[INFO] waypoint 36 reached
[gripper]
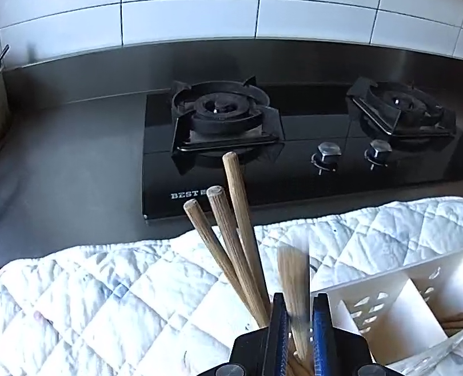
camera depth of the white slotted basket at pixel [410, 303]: 23.5 cm.
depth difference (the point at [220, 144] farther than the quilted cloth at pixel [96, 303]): 26.1 cm.
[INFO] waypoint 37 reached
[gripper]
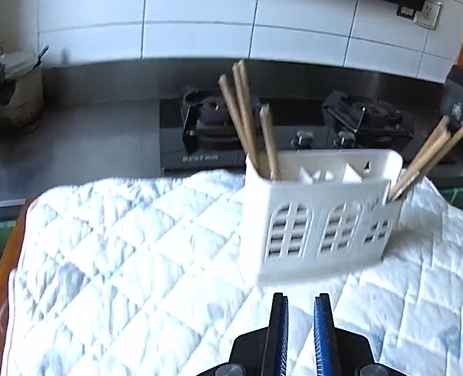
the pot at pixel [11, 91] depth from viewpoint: 71.3 cm.
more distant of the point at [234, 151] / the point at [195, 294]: The point at [234, 151].
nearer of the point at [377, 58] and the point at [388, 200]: The point at [388, 200].
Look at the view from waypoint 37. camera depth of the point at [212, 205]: 53.3 cm.
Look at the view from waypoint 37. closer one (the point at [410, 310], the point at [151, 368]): The point at [151, 368].
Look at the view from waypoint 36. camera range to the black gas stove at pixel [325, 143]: 60.2 cm.
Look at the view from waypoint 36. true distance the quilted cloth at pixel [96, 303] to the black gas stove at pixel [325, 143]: 44.9 cm.
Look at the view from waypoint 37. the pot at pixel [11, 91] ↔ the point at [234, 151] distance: 57.5 cm.
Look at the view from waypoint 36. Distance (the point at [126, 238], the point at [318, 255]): 25.8 cm.
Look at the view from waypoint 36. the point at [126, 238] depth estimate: 47.0 cm.
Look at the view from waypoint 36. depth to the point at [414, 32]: 86.4 cm.
